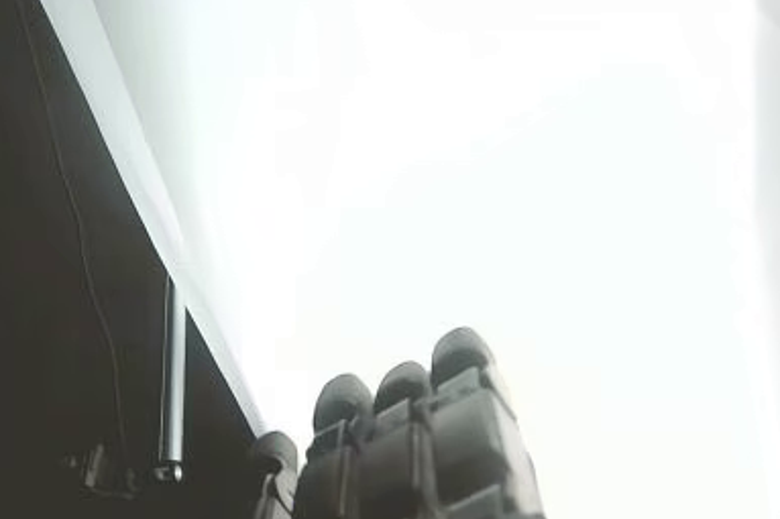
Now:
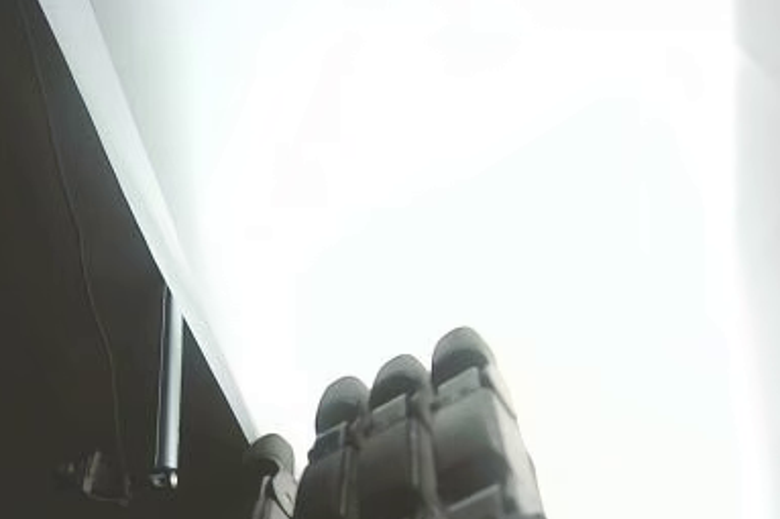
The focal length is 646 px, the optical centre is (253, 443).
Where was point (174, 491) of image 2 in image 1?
[179, 485]
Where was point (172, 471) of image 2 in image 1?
[176, 464]
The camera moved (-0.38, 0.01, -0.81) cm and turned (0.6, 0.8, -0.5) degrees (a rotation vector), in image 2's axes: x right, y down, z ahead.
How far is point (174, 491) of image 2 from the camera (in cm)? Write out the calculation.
In image 1: (179, 485)
Lens distortion: small
Without the rotation = (179, 485) rotated by (-0.6, -0.8, 0.5) degrees = (169, 491)
Parallax in x = 169 - 174 = -5 px, too small to triangulate
Estimated depth ≈ 58.0 cm
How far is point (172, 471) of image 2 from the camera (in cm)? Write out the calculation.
In image 1: (176, 464)
Lens distortion: small
Without the rotation = (176, 464) rotated by (-0.6, -0.8, 0.5) degrees = (167, 470)
Parallax in x = 167 - 172 = -5 px, too small to triangulate
Estimated depth ≈ 57.4 cm
